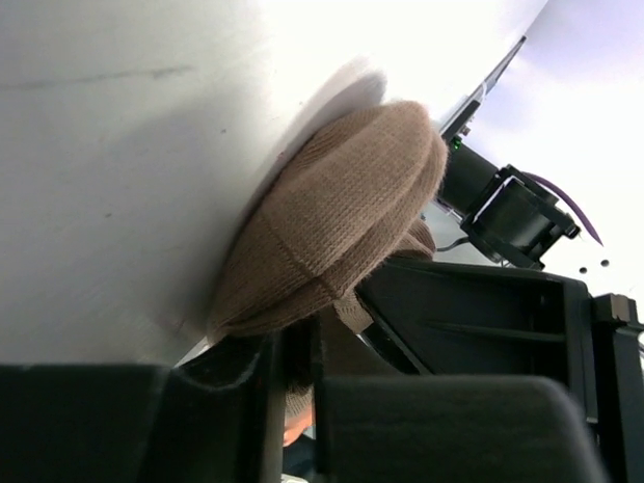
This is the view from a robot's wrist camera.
Prompt: Say the depth of the spot at pixel column 613, row 181. Report lengths in centimeters. Digits only.
Response: 63.7

Prompt: Say the depth of the spot at pixel column 338, row 370. Report lengths in centimeters. Digits only.
Response: 7.5

Prompt: Say the depth of the spot at pixel column 483, row 165. Report lengths in centimeters. Digits only.
Response: 42.7

Prompt: Say the depth of the spot at pixel column 139, row 287. Report lengths in centimeters. Digits only.
Response: 7.0

Prompt: Say the depth of the spot at pixel column 223, row 373. Report lengths in centimeters. Digits only.
Response: 7.1

Prompt: Say the depth of the spot at pixel column 619, row 238. Report lengths in centimeters. Digits only.
Response: 68.4

